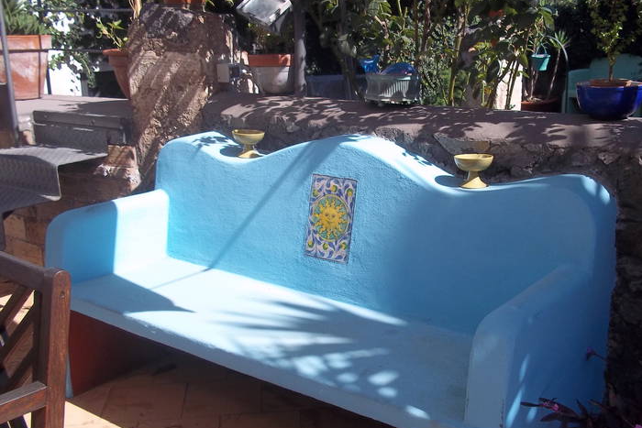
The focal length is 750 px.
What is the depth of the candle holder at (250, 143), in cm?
307.0
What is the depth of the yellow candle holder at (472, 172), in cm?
252.0
